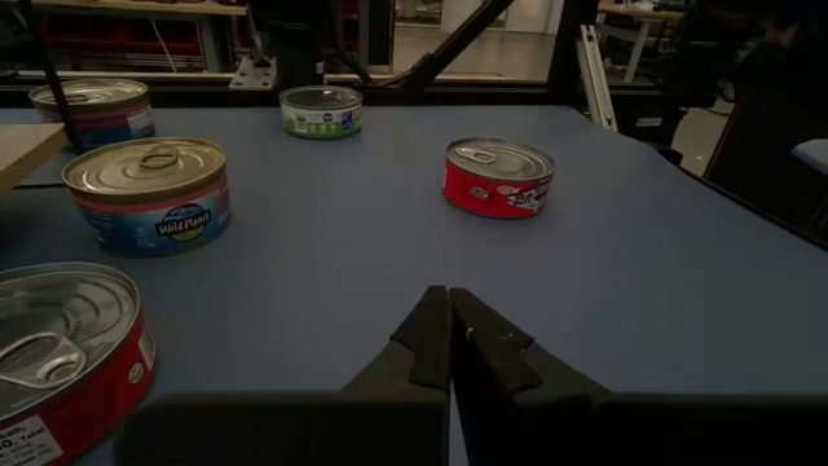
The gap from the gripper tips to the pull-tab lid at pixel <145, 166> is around 234mm.
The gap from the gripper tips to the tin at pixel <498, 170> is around 210mm.
